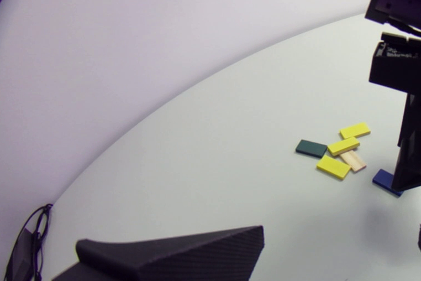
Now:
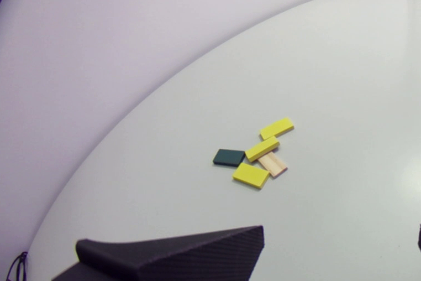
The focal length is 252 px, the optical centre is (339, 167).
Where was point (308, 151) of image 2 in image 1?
[383, 155]
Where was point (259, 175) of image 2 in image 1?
[341, 168]
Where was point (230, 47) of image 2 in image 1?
[298, 43]
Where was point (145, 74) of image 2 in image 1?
[211, 54]
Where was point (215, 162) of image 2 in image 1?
[298, 150]
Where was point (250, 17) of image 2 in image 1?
[315, 18]
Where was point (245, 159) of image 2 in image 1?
[328, 152]
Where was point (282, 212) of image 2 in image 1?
[362, 201]
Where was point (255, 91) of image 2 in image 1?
[330, 92]
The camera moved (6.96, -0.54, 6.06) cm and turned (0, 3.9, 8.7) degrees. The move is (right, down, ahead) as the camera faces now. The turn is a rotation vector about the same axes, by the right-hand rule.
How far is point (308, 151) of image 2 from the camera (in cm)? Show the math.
In image 1: (383, 155)
Lens distortion: small
Without the rotation = (383, 155) rotated by (0, -3.9, -8.7) degrees = (363, 150)
Parallax in x = 363 − 308 = 55 px
Pixels from centre = 363 − 339 = 24 px
Depth = (focal length × move right − pixels from centre × move ahead) ÷ parallax = (252 × 6.96 − 24 × 6.06) ÷ 55 = (1753.92 − 145.44) ÷ 55 = 1608.48 ÷ 55 = 29.2 cm
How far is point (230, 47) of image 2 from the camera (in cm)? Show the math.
In image 1: (298, 43)
Lens distortion: too large to triangulate
Estimated depth ≈ 51.5 cm
